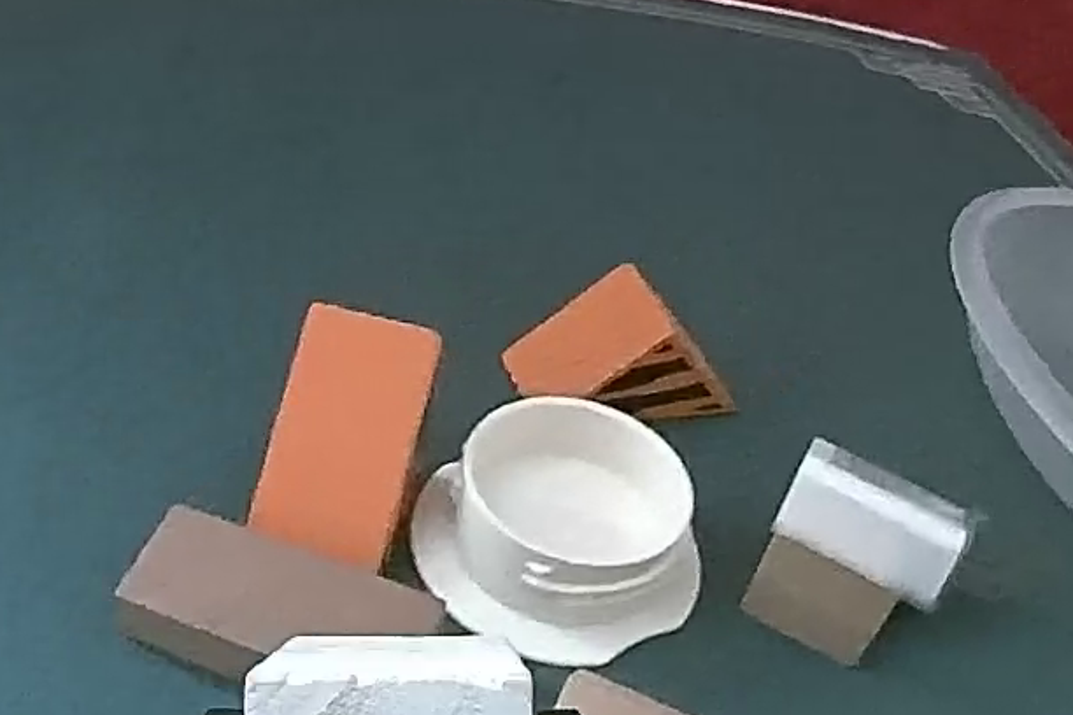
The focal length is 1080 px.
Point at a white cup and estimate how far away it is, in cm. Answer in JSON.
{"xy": [575, 496], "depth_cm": 22.1}
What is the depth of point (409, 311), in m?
0.290
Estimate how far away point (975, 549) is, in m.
0.246
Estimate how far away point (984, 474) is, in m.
0.271
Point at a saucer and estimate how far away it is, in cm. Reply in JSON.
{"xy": [586, 631], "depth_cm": 20.9}
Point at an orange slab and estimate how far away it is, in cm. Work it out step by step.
Location: (332, 472)
Endpoints: (277, 415), (414, 454)
Span in the image = √((414 - 277)² + (454 - 415)²) = 142 px
Physical span ≈ 2.8 cm
Depth = focal length × physical span / span in the image = 1080 × 2.8 / 142 = 21.3 cm
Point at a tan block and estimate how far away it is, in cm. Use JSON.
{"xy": [800, 591], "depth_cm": 21.4}
